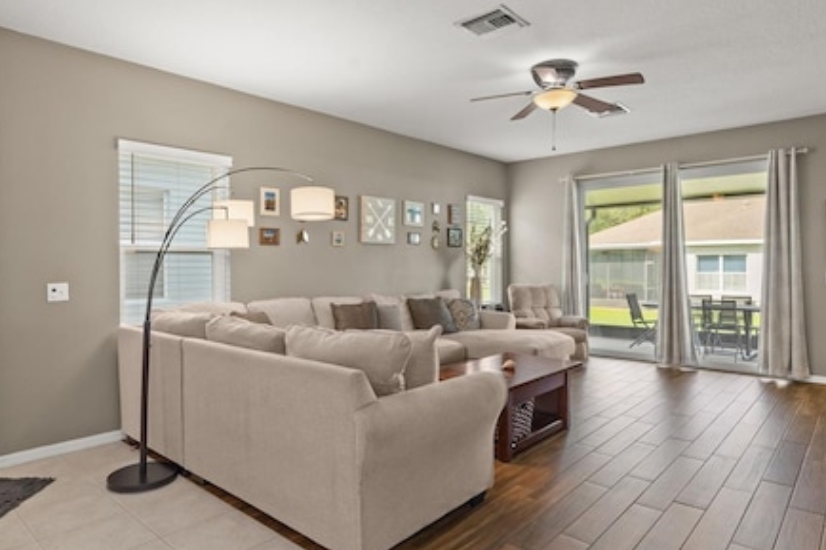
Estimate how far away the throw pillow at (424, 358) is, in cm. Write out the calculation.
Endpoints: (423, 330), (422, 386)
Real size ≈ 27.7 cm
Apparent size = √((423 − 422)² + (386 − 330)²) = 56 px
Focal length ≈ 520 px
Distance = focal length × real size / apparent size = 520 × 27.7 / 56 = 257.2 cm
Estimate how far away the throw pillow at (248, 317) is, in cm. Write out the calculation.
Endpoints: (229, 314), (271, 322)
Real size ≈ 35.4 cm
Apparent size = √((271 − 229)² + (322 − 314)²) = 43 px
Distance = focal length × real size / apparent size = 520 × 35.4 / 43 = 428.1 cm
